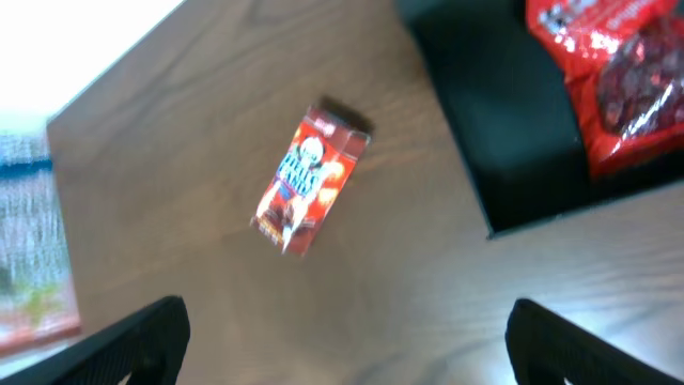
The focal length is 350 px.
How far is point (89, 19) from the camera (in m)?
0.494
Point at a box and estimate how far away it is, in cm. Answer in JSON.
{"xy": [495, 73], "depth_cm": 31.1}
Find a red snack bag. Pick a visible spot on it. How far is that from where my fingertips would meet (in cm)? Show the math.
Where the fingertips would meet: pixel (341, 316), depth ~ 9.5 cm
Red snack bag: pixel (328, 144), depth ~ 34.1 cm
Forward = object depth - fingertip depth = 34.1 - 9.5 = 24.6 cm
Right of the fingertips ~ -1.5 cm
Down from the fingertips ~ -8.1 cm
Straight-line distance = sqrt(forward**2 + right**2 + down**2) = sqrt(24.6**2 + (-1.5)**2 + (-8.1)**2) = 25.9 cm
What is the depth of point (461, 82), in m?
0.324
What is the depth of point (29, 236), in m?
0.605
